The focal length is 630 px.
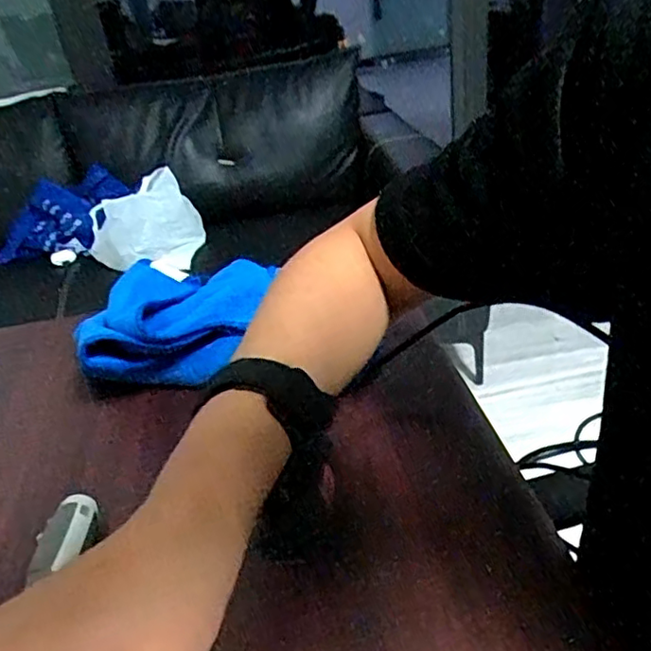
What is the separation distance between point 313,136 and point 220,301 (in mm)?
1530

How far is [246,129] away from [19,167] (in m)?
1.098

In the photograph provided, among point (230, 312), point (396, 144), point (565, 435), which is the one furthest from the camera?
point (396, 144)

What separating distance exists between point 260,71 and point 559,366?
1336 millimetres

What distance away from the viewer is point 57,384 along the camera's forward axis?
54.8 cm

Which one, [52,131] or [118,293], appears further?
[52,131]

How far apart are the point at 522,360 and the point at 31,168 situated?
6.660 feet

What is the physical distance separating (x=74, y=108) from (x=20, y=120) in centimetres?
27.0

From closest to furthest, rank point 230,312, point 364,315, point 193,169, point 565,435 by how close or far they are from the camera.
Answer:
point 364,315
point 230,312
point 565,435
point 193,169

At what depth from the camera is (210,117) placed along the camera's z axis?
6.294ft

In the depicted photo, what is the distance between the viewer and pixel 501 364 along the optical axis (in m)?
1.836

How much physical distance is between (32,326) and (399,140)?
69.20 inches

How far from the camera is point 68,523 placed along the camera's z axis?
35.2 cm

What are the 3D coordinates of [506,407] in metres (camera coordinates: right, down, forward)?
(0.505, 0.228, 1.743)

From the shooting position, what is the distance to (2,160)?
2.438 meters

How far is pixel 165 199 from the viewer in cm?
168.8

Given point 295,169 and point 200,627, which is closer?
point 200,627

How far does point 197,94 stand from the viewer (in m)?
1.902

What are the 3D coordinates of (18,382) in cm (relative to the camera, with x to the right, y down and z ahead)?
(-26.8, 5.0, 54.7)

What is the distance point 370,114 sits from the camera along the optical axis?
2.070 metres

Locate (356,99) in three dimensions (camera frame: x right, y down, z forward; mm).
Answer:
(96, -702, 1946)

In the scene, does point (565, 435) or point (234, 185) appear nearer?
point (565, 435)

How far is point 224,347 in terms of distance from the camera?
1.617 ft
